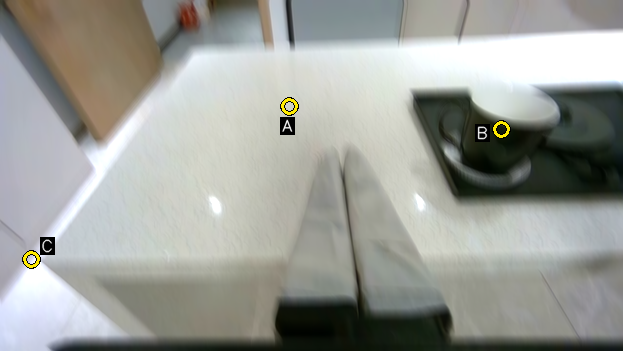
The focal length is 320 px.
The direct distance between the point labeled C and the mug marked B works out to 1.87 m.
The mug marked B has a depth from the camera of 0.34 m.
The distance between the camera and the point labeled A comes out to 0.57 m.
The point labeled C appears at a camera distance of 1.41 m.
